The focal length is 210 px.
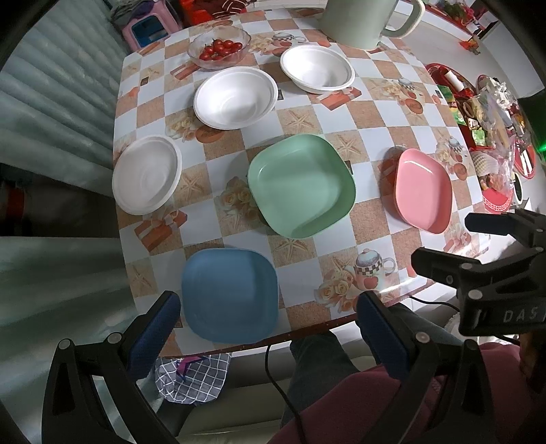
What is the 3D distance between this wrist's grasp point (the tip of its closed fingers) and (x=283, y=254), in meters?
0.127

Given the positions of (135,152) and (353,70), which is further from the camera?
(135,152)

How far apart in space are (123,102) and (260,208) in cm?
36.6

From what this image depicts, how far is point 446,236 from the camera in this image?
9.73 inches

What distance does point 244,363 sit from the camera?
76.5cm

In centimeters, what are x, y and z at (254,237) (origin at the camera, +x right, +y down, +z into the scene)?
(-1.7, 0.6, 26.0)

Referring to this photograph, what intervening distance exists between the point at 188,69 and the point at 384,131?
0.353 metres

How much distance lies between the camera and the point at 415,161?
0.828 ft

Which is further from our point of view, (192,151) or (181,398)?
(181,398)

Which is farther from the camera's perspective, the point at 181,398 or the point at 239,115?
the point at 181,398

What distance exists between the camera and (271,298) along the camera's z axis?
0.250m

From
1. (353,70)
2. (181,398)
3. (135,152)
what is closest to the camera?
(353,70)

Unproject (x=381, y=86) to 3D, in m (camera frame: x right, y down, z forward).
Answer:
(0.202, -0.262, 0.266)

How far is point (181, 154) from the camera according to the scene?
0.885 feet

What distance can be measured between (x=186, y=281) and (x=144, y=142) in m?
0.234

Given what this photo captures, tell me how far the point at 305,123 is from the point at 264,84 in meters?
0.089

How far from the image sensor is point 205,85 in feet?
0.856

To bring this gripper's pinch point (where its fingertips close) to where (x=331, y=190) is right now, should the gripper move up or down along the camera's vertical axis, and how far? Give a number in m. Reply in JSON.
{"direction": "up", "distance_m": 0.088}

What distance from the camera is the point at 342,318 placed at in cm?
25.0

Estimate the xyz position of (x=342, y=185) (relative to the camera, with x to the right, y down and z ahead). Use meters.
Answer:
(0.094, -0.060, 0.252)

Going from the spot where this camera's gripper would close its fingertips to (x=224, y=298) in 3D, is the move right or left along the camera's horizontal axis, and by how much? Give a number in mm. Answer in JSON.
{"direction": "left", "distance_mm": 57}

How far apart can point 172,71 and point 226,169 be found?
250mm

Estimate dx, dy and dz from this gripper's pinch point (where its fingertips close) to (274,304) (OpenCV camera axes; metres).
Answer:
(0.007, 0.054, 0.118)

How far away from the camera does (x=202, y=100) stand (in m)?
0.262

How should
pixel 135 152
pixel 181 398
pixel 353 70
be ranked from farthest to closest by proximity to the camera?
pixel 181 398
pixel 135 152
pixel 353 70

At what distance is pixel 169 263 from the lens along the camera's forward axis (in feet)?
0.863

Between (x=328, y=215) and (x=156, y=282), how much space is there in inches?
9.86
